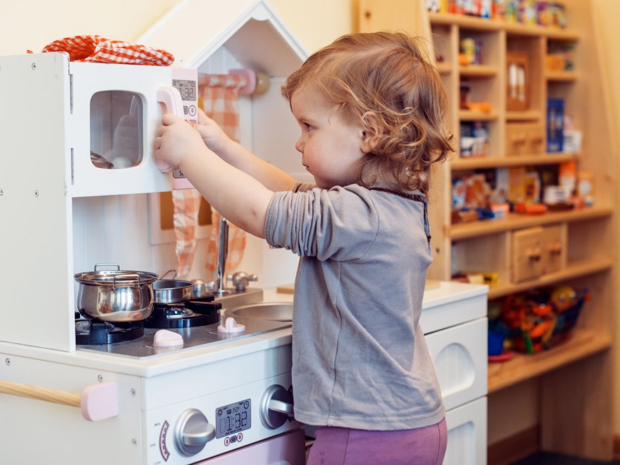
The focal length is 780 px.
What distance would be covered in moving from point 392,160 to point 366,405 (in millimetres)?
372

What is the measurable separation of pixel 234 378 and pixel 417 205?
1.28 feet

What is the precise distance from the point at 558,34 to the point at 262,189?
202 centimetres

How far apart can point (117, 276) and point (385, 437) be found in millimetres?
502

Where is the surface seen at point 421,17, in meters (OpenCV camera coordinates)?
(0.31, -0.59, 2.16)

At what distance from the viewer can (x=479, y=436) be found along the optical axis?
183cm

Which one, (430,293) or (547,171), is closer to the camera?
(430,293)

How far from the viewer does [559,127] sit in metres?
2.97

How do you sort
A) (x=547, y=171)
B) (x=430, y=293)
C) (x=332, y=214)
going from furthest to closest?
(x=547, y=171) > (x=430, y=293) > (x=332, y=214)

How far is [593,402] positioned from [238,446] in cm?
218

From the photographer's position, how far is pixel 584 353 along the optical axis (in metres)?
2.76

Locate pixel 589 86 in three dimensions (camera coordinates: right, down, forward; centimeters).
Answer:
(105, -55, 294)

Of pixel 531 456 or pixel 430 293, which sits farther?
pixel 531 456

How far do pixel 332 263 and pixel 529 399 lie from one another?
221cm

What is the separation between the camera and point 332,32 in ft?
7.32

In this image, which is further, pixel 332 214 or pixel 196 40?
pixel 196 40

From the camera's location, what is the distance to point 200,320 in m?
1.37

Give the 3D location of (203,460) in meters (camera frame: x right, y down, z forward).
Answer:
(-0.16, 0.34, 1.18)

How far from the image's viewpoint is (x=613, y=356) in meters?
2.95

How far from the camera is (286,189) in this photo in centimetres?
147

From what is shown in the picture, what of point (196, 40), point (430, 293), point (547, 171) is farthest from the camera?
point (547, 171)

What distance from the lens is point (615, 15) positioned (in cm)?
295

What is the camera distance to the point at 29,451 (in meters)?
1.26
